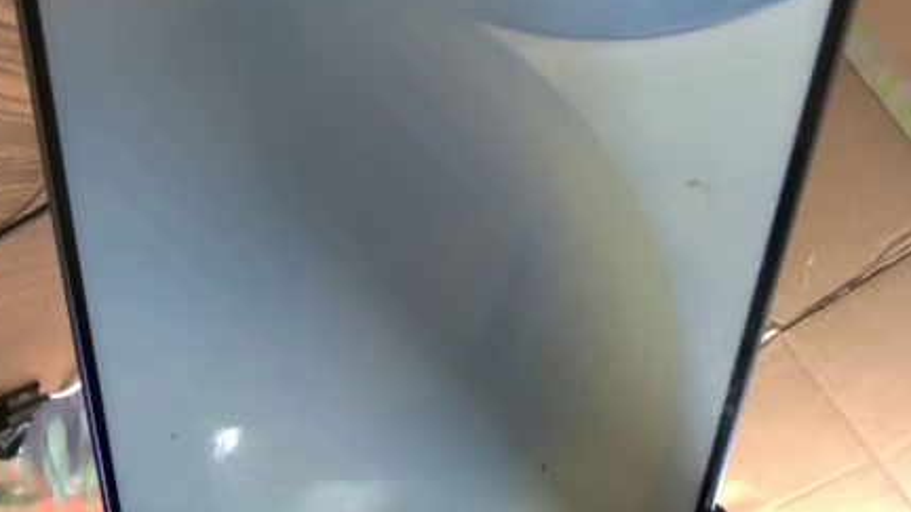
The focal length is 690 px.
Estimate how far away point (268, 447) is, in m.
0.08
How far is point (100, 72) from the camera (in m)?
0.07
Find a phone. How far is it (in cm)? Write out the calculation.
Pixel: (427, 159)
Opposite edges: (74, 320), (764, 320)
Size in pixels = 764 − 74 = 690 px
True size ≈ 7.5 cm
Depth = focal length × true size / size in pixels = 690 × 7.5 / 690 = 7.5 cm
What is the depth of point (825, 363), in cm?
78.1
